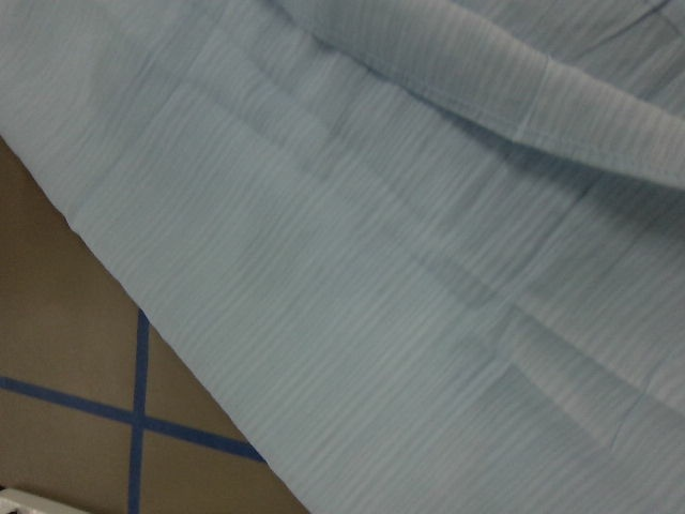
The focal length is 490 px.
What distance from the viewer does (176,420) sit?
0.332m

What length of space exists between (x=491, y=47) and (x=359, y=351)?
0.589 feet

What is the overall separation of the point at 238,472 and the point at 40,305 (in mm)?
190

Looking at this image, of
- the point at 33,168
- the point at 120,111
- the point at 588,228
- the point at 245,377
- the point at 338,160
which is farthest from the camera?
the point at 33,168

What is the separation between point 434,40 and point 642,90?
0.106 metres

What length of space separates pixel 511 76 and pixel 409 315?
13.6cm

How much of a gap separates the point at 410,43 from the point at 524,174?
9.4 centimetres

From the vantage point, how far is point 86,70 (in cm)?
34.1

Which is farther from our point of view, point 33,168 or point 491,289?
point 33,168

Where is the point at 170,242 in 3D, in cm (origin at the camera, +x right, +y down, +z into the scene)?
(-11.2, -0.8, 32.2)

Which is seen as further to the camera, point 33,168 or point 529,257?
point 33,168

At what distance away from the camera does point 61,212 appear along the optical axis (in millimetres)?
346

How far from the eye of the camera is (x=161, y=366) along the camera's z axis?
0.334 meters

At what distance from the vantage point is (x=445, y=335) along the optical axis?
0.272 metres

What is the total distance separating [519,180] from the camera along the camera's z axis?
257 millimetres

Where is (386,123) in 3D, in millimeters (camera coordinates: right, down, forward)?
(24, -74, 276)

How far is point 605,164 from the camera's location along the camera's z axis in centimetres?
23.5

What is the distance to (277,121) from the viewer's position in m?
0.297

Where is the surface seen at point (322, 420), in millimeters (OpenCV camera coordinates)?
(-13, 99, 297)

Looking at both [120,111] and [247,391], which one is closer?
[247,391]

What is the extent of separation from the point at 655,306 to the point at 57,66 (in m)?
0.403

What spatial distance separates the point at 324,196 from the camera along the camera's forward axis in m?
0.290

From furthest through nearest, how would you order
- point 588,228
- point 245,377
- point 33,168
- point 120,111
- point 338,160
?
point 33,168 > point 120,111 > point 245,377 > point 338,160 > point 588,228
